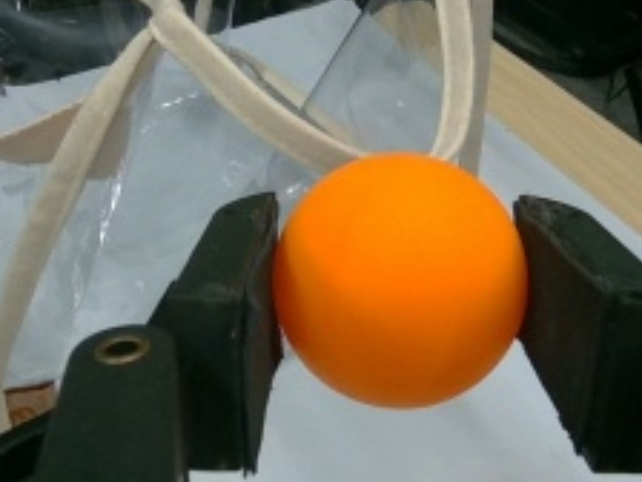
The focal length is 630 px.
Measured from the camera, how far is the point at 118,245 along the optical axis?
0.348 metres

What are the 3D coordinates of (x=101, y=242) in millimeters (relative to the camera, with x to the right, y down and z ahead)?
(-118, 0, 341)

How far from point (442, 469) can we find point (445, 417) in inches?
0.94

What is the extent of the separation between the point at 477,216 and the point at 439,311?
0.051 feet

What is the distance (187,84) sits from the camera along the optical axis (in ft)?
1.435

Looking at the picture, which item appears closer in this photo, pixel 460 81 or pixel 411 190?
pixel 411 190

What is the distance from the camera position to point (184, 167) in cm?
38.8

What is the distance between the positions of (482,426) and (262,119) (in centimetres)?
19.9

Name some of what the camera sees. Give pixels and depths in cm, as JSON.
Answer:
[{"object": "ball", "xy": [402, 279], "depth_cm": 8.2}]

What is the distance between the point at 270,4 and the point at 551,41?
1.338m

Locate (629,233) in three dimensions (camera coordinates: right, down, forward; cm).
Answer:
(18.5, -0.4, 36.6)

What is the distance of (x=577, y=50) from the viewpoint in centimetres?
154.3

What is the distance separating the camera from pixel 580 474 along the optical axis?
0.899 feet

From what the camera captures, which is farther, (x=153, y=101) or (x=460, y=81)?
(x=153, y=101)

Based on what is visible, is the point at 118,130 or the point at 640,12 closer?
the point at 118,130

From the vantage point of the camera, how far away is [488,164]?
0.401m

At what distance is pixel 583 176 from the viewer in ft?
1.398

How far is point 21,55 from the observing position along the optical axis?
0.351m
